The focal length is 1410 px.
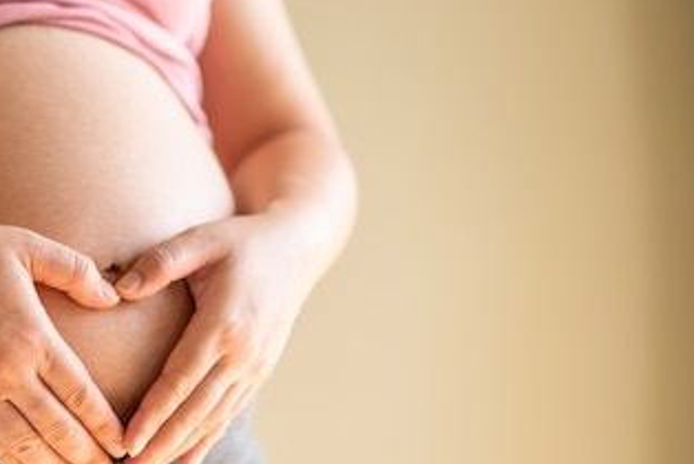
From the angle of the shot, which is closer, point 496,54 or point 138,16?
point 138,16

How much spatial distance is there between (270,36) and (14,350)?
48 cm

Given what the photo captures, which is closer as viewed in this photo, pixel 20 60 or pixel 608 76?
pixel 20 60

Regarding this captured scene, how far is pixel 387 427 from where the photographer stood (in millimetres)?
1784

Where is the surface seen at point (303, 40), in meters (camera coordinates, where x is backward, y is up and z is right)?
(-1.79, 0.24, -0.05)

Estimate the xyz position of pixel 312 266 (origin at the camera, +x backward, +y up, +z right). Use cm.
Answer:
(-98, -2, -2)

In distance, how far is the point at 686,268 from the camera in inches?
72.7

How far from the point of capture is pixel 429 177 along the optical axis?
181 centimetres

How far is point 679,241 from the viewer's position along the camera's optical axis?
185 cm

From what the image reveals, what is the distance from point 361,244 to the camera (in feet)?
5.88

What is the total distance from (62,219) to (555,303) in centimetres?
104

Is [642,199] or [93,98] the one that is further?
[642,199]

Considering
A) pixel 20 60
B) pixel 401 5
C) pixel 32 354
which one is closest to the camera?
pixel 32 354

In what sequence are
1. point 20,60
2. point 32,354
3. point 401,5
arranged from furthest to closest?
point 401,5 > point 20,60 > point 32,354

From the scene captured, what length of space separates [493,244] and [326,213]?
0.82m

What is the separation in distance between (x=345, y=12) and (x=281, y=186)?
784 millimetres

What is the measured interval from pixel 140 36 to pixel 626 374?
101 centimetres

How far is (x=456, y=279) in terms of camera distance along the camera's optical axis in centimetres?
181

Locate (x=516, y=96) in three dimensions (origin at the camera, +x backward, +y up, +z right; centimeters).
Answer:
(-182, 17, 22)

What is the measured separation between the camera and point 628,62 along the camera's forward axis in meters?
1.84

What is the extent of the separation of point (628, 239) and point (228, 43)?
834mm

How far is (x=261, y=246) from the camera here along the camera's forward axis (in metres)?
0.92

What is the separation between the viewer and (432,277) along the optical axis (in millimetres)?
1802
